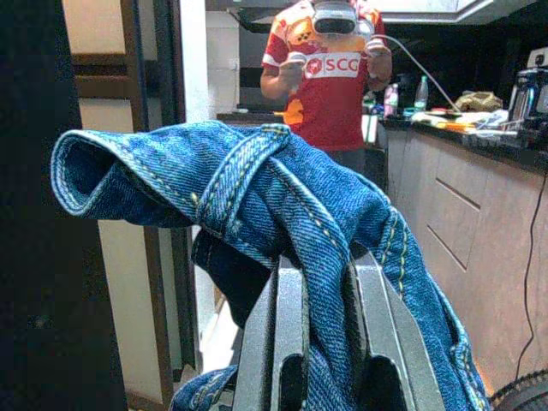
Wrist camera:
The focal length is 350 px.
> which is nearer, point (150,158) or the red shirt located at (330,80)
Reply in plain English.
Looks like point (150,158).
> If I'm looking through this camera, how far away is point (511,154)? Reply in plain English.
Depth: 997 mm.
> Is the dark countertop located at (466,137) more remote from the camera than point (290,253)?
Yes.
> Estimate how far the red shirt located at (330,80) lies from the dark countertop located at (466,137) in the physical scene. Reply in plain English.
About 541 mm, straight-line.
> Of point (271,80) and point (88,38), which one is farther from the camera? Reply in plain English.
I'd go with point (271,80).
